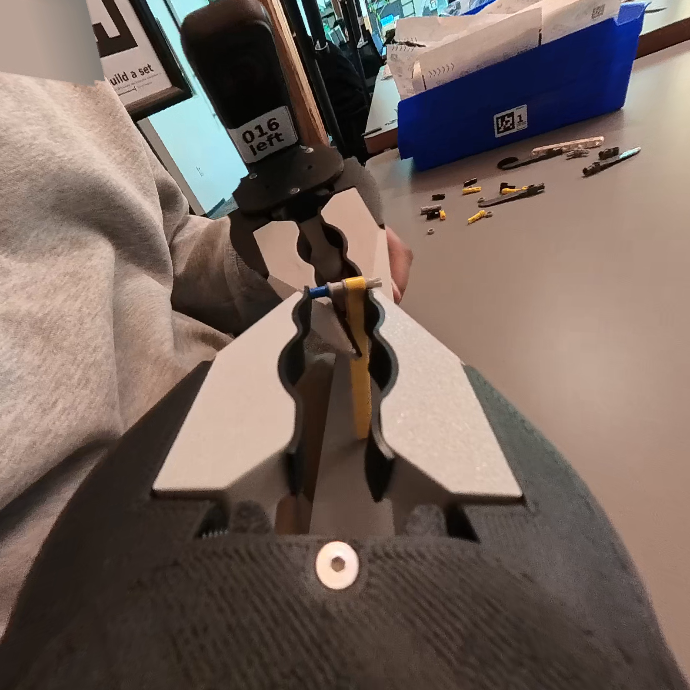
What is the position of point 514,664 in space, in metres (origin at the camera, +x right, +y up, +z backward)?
(0.020, -0.037, -0.044)

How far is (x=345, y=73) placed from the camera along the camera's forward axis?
5.548ft

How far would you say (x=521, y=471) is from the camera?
69 mm

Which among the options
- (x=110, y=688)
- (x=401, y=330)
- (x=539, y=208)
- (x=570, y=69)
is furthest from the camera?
(x=570, y=69)

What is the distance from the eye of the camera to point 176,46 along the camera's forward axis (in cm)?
371.1

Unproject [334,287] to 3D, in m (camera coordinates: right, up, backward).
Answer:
(-0.005, 0.026, -0.152)

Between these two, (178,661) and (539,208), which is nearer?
(178,661)

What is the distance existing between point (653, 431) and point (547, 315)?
9.3cm

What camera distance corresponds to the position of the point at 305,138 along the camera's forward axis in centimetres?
174.3

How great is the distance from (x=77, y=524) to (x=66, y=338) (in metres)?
0.151

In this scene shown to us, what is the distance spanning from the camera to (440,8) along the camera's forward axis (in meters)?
2.131

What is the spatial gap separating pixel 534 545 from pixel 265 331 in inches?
3.11

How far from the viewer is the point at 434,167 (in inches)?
20.46

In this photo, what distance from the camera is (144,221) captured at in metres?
0.277

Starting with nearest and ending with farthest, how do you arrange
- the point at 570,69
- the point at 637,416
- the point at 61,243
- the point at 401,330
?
the point at 401,330 < the point at 637,416 < the point at 61,243 < the point at 570,69

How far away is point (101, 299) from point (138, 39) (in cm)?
59.4

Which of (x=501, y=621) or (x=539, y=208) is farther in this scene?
(x=539, y=208)

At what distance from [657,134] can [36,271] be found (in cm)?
55.3

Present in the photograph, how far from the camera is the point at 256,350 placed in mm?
97

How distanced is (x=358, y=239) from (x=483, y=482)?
13.8 centimetres

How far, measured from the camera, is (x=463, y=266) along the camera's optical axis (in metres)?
0.308

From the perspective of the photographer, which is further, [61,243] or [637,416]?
[61,243]

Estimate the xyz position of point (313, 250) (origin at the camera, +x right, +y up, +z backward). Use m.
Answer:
(-0.021, 0.064, -0.227)
